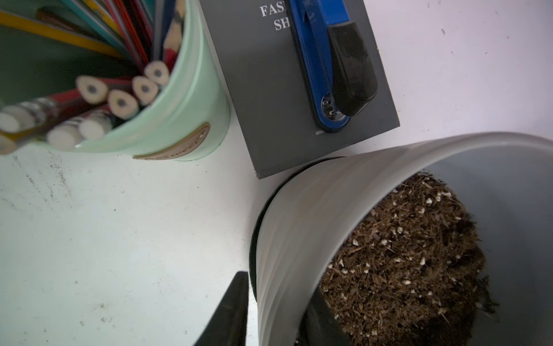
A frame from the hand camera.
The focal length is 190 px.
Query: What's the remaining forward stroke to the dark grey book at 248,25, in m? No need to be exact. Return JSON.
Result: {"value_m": 0.17}
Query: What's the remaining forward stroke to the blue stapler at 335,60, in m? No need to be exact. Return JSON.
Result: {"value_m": 0.11}
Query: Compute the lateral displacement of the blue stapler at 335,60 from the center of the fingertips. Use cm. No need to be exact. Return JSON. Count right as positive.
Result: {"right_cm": 5}
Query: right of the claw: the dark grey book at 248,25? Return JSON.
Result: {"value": false}
